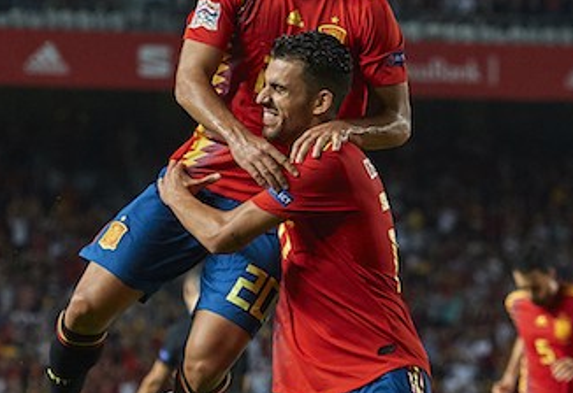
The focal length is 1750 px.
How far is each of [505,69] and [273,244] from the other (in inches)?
1032

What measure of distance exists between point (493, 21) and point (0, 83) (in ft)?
31.8

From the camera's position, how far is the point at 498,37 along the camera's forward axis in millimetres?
34261

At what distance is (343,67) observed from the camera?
23.0ft

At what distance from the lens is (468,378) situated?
30.4m

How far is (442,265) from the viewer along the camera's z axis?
1314 inches

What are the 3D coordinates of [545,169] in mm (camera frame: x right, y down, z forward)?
(5331, -555, 36075)

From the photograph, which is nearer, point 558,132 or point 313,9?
point 313,9

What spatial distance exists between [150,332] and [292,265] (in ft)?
76.8

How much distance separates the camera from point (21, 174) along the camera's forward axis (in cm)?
3407

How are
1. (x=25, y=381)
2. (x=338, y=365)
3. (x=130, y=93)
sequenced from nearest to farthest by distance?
(x=338, y=365) → (x=25, y=381) → (x=130, y=93)

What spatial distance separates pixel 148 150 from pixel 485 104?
7.05 meters

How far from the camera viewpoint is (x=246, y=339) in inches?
305

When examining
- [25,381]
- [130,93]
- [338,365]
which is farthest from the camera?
[130,93]

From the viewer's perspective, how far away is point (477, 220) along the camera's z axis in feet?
113

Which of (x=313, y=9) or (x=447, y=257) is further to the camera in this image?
(x=447, y=257)

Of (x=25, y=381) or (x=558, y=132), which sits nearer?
(x=25, y=381)

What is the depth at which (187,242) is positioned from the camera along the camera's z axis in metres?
7.63

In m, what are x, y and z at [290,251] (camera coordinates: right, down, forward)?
(0.02, 0.23, 7.17)

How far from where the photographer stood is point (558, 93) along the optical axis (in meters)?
33.6

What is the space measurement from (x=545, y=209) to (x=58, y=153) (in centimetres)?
979

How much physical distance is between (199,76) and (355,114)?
2.68 ft

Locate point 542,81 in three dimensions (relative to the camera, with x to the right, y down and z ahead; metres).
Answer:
(4.88, -2.19, 33.56)
